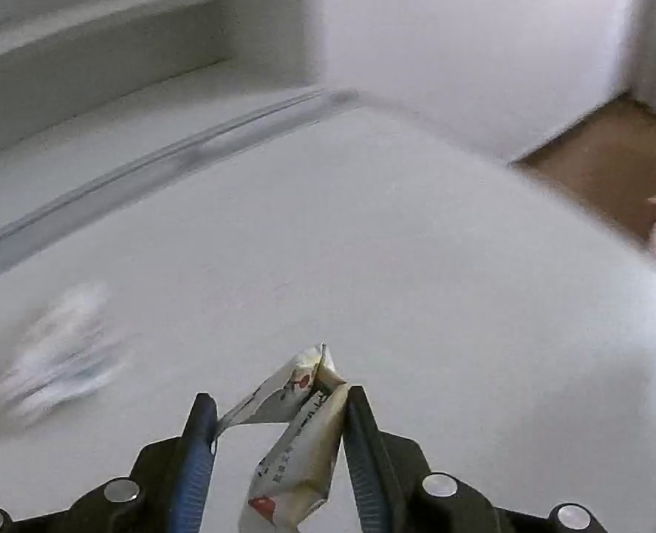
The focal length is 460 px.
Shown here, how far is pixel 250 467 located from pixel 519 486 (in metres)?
0.119

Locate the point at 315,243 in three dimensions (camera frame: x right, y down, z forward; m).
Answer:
(-0.007, -0.014, 0.274)

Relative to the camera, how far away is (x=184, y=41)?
1.535 feet

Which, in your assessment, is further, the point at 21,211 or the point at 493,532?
the point at 21,211

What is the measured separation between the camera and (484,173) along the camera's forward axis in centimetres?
33.8

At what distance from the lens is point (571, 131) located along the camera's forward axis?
71.04 inches

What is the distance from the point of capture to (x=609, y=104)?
213.9 centimetres

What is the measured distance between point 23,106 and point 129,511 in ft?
1.521

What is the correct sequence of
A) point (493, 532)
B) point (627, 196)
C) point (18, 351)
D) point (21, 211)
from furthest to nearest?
point (627, 196) > point (21, 211) > point (18, 351) > point (493, 532)

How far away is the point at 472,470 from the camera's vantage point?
176 millimetres

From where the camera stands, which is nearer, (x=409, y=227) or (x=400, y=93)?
(x=409, y=227)

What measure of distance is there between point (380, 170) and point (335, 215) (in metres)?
0.066

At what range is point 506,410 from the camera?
198mm

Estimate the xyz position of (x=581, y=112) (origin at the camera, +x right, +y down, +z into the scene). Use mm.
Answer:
(1156, -696, 1743)

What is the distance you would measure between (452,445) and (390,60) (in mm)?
757

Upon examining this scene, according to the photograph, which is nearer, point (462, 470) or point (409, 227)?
point (462, 470)

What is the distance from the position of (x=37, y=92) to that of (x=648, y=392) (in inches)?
22.29

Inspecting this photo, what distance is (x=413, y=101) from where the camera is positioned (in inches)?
35.10

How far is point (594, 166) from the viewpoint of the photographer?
162.0 cm

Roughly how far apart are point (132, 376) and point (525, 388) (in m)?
0.194

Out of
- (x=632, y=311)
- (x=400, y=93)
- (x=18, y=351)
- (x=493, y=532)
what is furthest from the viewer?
(x=400, y=93)

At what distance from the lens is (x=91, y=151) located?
14.14 inches

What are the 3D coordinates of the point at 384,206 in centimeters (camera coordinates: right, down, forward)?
(3.8, -4.0, 30.2)
